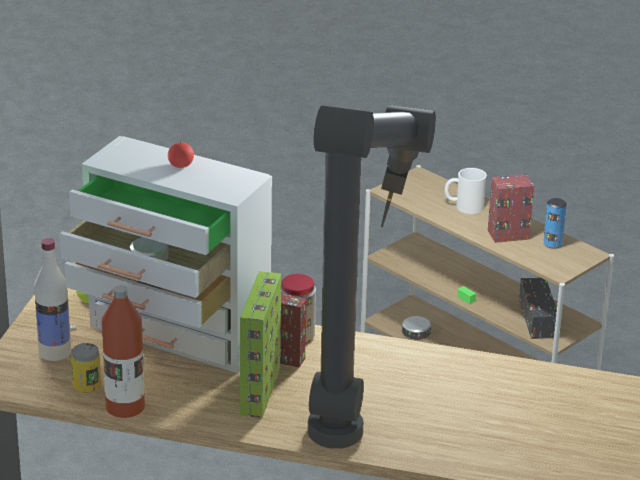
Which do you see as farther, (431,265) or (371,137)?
(431,265)

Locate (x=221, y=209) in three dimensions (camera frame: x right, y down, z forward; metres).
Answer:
(-0.222, -0.069, 4.101)

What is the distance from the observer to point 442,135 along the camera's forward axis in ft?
23.179

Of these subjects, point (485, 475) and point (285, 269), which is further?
point (285, 269)

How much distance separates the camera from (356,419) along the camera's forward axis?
3958 millimetres

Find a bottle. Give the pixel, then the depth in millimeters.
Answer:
(123, 356), 3965 millimeters

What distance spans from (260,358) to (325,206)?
448mm

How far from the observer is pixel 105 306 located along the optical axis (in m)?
4.291

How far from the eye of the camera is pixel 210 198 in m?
4.012

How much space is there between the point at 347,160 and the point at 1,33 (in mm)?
4478

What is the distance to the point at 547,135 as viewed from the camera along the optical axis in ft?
23.241

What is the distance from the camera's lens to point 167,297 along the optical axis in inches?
158.50

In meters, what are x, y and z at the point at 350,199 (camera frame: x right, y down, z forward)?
(0.062, -0.082, 3.677)

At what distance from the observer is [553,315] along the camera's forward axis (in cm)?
497.6

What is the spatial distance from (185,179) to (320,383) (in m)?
0.560

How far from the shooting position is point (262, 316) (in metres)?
3.939

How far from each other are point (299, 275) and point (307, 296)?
2.70 inches

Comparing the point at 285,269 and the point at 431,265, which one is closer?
the point at 431,265

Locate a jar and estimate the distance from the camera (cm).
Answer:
[86,367], 408.6 cm
